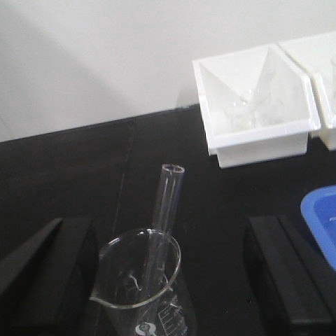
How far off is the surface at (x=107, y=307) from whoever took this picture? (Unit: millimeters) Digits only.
262
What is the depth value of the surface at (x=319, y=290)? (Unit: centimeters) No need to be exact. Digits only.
8
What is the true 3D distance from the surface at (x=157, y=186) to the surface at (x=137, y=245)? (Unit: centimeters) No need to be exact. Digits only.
22
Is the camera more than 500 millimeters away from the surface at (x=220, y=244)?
no
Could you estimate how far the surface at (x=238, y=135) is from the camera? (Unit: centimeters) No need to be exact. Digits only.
48
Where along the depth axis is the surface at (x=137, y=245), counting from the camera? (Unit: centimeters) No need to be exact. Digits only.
31
